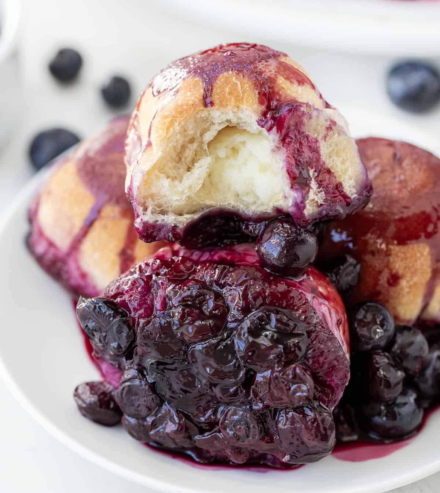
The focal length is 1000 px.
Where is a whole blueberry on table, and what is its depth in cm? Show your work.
Position in the image: (286, 248)
Edges: (260, 234), (313, 262)
Size in the image = √((313 − 260)² + (262 − 234)²) = 60 px
Physical size ≈ 1.4 cm
Depth = focal length × physical size / size in the image = 1000 × 1.4 / 60 = 23.3 cm
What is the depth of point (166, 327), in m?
0.24
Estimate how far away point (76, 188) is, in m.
0.30
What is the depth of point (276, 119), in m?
0.23
